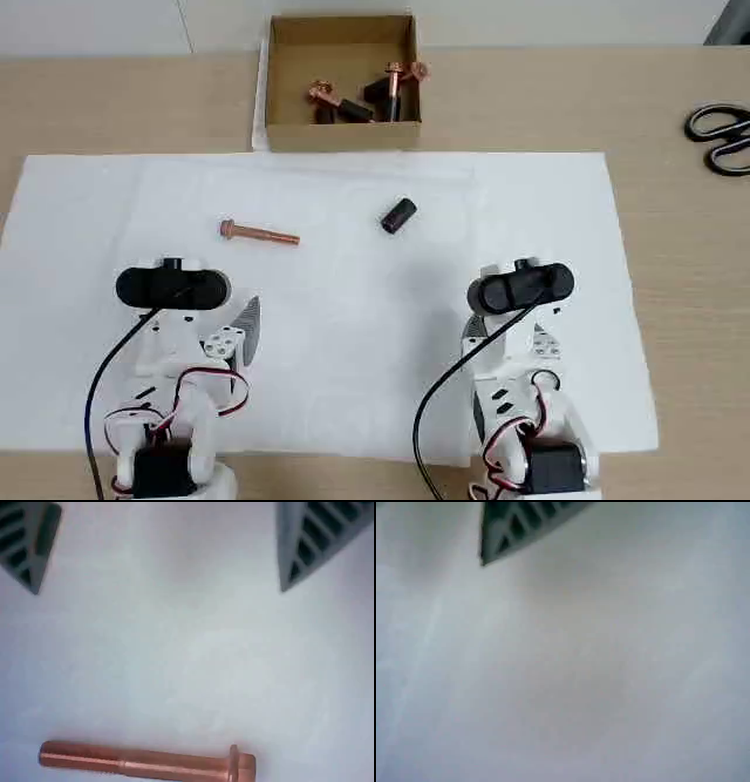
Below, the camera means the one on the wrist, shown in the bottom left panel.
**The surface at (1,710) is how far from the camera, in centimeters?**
17 centimeters

